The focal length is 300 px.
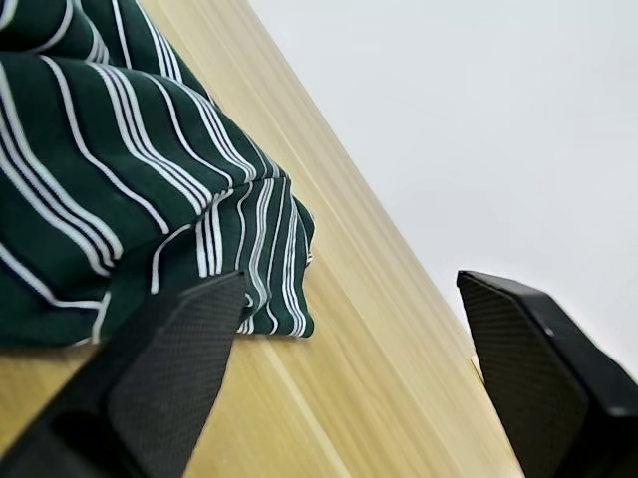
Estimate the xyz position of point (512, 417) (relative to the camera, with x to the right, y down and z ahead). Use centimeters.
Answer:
(4.3, 3.7, 6.9)

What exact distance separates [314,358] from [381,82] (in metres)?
0.606

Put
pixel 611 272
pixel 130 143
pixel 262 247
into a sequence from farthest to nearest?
pixel 611 272
pixel 262 247
pixel 130 143

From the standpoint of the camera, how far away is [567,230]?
1.937 feet

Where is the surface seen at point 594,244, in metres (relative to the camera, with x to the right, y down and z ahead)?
(0.526, -0.021, 0.583)

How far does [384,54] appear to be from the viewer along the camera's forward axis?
0.613m

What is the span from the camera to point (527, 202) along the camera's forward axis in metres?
0.599

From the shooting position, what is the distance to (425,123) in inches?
24.47

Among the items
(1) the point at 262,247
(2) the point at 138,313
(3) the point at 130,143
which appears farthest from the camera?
(1) the point at 262,247

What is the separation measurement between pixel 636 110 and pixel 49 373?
842mm

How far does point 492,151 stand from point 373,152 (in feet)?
0.769

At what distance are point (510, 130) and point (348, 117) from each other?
1.052 ft

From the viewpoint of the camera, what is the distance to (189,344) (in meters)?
0.067

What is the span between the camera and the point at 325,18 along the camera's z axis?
2.036 ft

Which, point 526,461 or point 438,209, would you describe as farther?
point 438,209

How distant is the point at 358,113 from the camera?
2.131 ft

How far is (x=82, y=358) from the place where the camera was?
113 mm

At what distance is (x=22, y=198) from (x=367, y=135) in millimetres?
637

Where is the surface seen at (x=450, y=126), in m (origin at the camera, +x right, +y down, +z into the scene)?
(0.257, -0.259, 0.611)

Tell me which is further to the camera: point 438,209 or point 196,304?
point 438,209

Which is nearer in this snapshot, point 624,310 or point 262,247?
point 262,247

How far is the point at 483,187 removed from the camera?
2.024 feet

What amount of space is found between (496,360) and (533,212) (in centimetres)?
65.4
